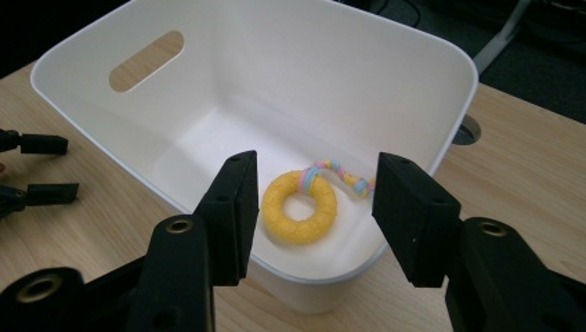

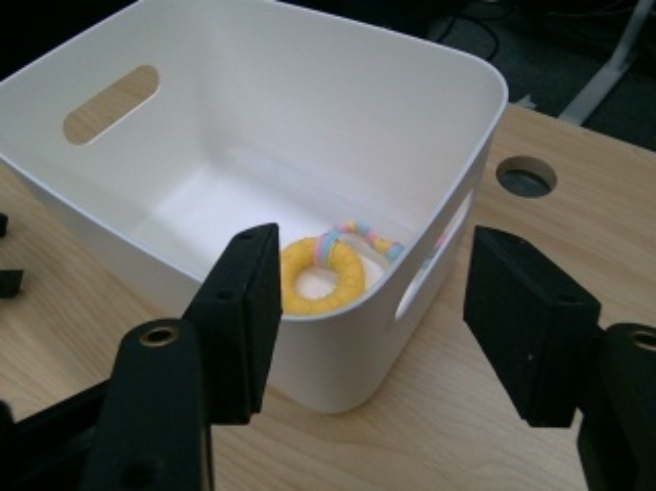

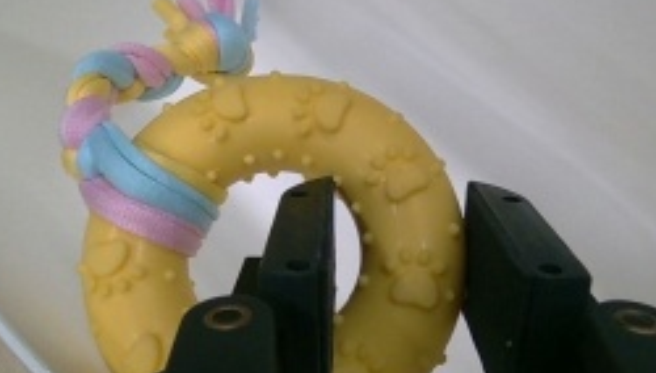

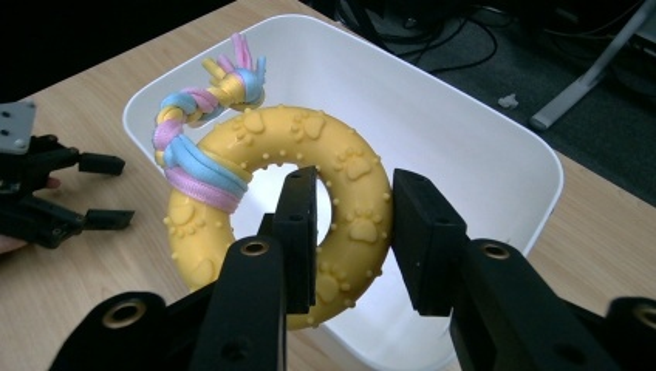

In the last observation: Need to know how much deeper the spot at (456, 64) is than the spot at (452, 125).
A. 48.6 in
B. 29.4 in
A
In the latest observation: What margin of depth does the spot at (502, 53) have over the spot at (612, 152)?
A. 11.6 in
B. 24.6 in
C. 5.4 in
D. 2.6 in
A
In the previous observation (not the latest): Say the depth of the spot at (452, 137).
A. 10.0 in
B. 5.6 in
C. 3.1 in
A
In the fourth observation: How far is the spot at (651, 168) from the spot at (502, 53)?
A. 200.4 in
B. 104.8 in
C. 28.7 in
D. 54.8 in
C
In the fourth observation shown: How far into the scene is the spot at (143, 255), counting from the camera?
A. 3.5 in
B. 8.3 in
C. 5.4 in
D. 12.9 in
D
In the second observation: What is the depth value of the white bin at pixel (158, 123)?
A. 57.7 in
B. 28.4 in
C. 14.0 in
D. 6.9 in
C
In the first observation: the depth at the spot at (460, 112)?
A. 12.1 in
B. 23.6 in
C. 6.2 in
C
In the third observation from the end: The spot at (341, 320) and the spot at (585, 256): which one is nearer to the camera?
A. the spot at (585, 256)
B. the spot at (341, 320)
B
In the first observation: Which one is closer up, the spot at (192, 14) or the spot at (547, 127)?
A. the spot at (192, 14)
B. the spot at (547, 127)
A
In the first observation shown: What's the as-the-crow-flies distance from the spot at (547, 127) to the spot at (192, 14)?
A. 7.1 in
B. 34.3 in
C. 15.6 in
C
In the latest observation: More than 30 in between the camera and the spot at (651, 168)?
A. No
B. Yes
B
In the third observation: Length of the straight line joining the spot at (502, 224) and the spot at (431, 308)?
0.7 in
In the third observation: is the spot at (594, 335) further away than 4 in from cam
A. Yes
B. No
B
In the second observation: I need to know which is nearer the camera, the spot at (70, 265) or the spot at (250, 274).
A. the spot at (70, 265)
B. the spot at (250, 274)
B
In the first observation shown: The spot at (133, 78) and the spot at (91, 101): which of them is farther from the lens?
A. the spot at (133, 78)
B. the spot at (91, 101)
A
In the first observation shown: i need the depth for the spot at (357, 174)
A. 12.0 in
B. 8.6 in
A
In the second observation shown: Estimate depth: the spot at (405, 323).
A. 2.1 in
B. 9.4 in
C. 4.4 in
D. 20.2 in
B
